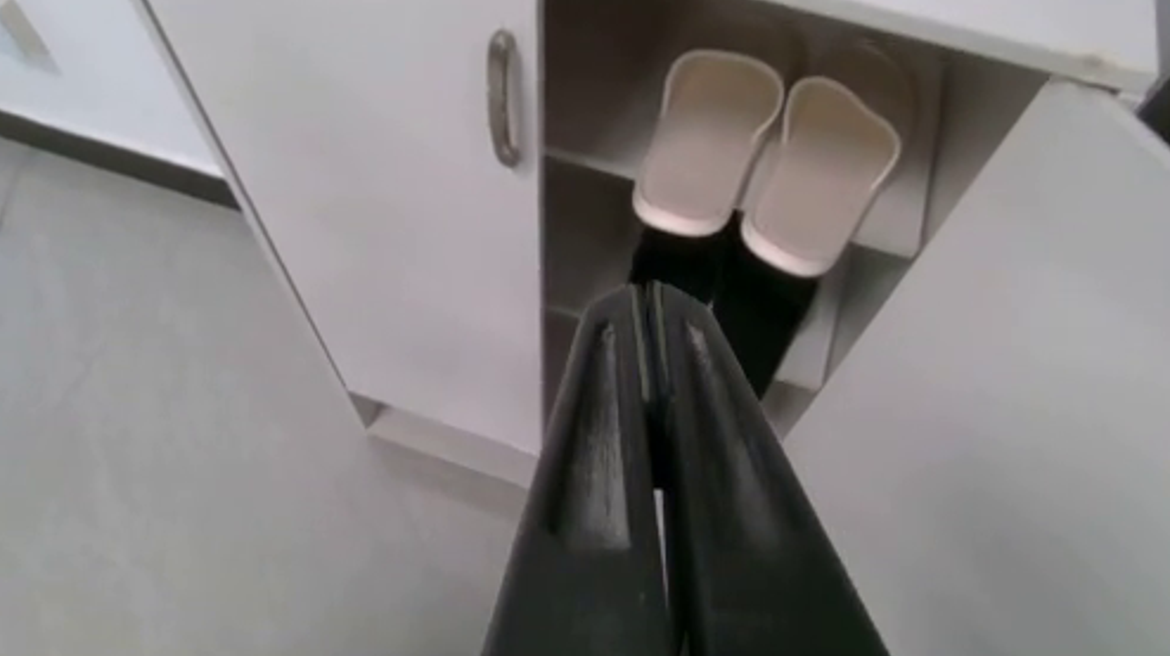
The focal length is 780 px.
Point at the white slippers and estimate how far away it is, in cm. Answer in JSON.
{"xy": [759, 143], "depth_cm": 62.3}
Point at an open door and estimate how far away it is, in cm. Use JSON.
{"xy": [1069, 425], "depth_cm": 45.9}
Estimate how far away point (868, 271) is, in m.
0.75
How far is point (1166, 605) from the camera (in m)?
0.44
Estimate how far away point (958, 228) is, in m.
0.48
